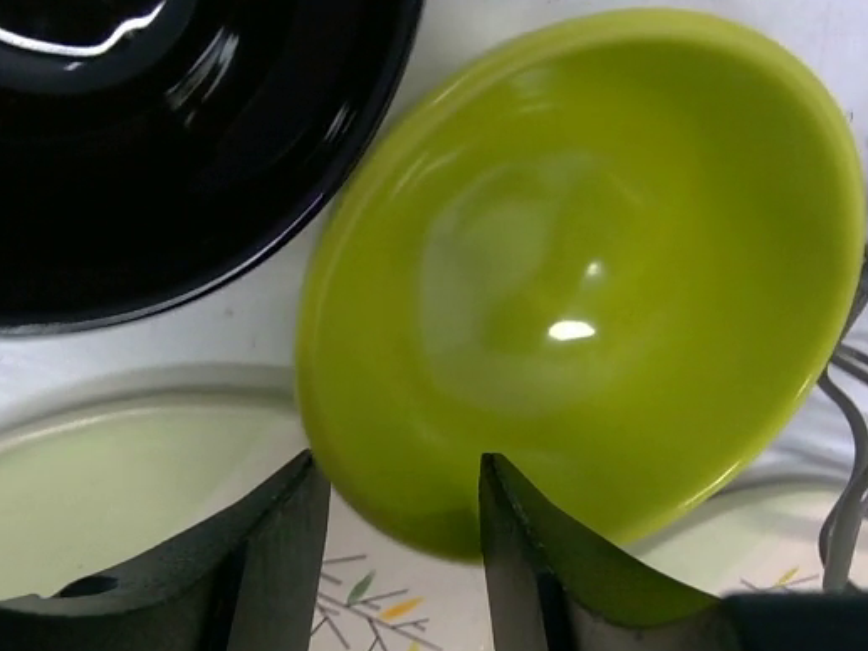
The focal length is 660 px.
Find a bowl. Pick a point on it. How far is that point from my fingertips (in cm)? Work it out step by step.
Where the fingertips would meet: at (401, 463), depth: about 14.9 cm
Bowl: at (585, 272), depth: about 16.1 cm
Forward = object depth - fingertip depth = 16.1 - 14.9 = 1.2 cm
Right of the fingertips: about 4.4 cm
Down from the fingertips: about -4.5 cm
Straight-line distance = sqrt(forward^2 + right^2 + down^2) = sqrt(1.2^2 + 4.4^2 + (-4.5)^2) = 6.4 cm
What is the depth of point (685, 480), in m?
0.15
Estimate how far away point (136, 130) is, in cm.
11.6
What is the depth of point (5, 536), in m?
0.17
